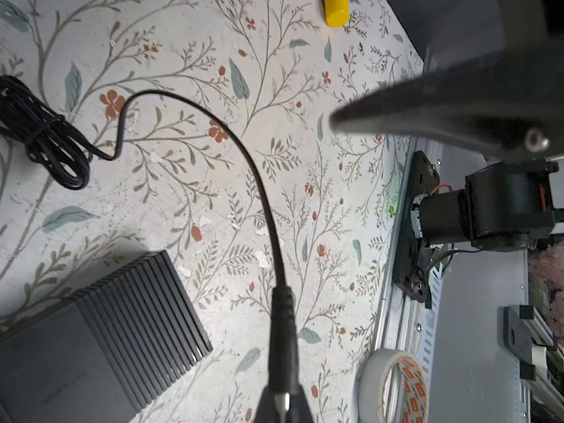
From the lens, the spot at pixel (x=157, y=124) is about 0.222m away.
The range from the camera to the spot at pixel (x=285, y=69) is 0.317m.
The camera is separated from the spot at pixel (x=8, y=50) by 0.173m.
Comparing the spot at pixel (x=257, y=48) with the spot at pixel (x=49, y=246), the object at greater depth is the spot at pixel (x=257, y=48).
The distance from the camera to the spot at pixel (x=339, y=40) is 0.389m.
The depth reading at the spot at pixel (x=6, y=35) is 0.173m.
